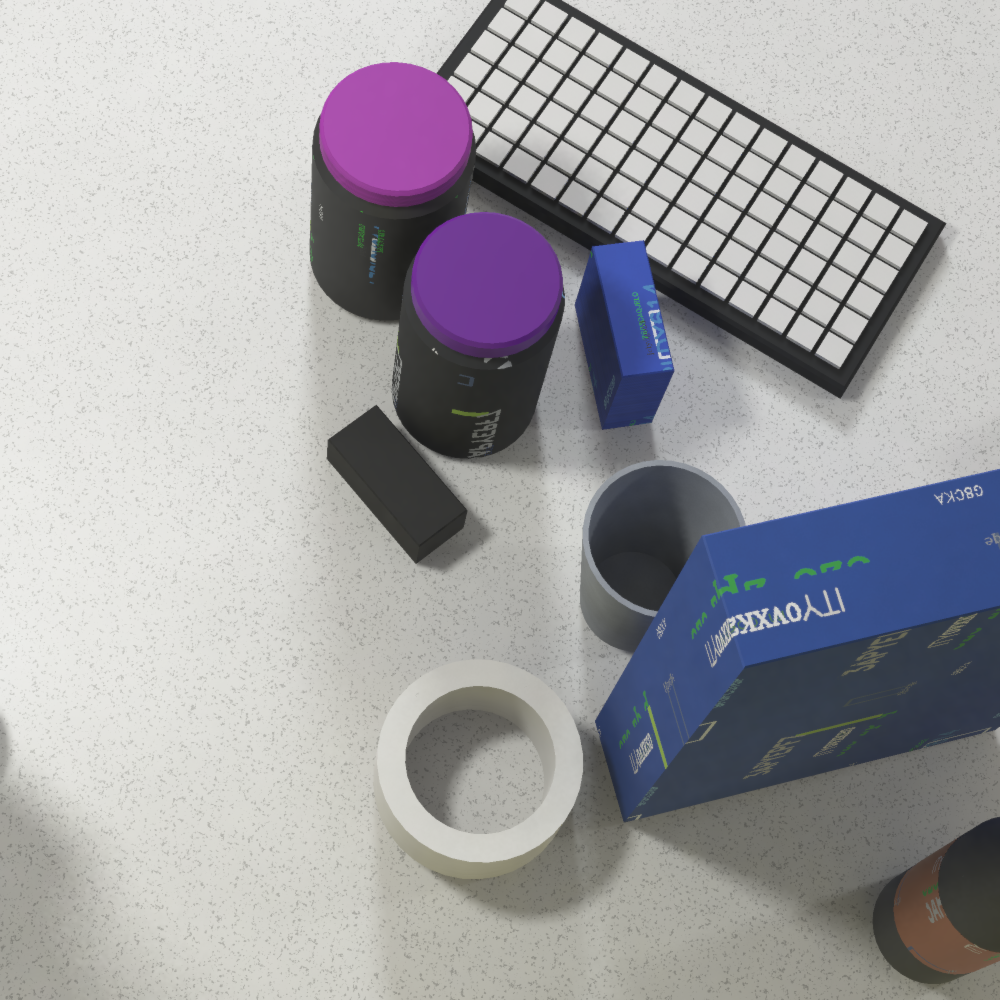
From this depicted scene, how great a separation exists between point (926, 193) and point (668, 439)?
23.1 centimetres

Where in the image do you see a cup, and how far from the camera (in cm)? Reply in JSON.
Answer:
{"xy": [645, 543], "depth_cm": 111.8}

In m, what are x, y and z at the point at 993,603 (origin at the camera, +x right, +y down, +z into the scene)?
(0.196, 0.041, 0.817)

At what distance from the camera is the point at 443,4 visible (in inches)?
48.91

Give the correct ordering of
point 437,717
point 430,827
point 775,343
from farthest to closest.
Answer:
point 775,343 > point 437,717 > point 430,827

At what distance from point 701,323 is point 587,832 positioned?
30.5cm

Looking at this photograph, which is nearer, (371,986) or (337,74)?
(371,986)

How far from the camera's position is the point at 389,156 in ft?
3.399

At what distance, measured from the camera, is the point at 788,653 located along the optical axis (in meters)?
0.802

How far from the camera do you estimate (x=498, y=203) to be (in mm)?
1199

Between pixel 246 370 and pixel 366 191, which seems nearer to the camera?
pixel 366 191

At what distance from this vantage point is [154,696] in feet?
3.536

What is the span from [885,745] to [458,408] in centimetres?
28.2

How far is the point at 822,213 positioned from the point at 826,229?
0.012 meters

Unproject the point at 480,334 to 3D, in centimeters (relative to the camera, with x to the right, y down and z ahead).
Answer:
(-1.0, -8.1, 100.6)

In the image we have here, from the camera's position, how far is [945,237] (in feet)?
4.005

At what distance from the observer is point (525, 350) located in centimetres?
102.4

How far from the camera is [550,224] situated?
3.912 feet
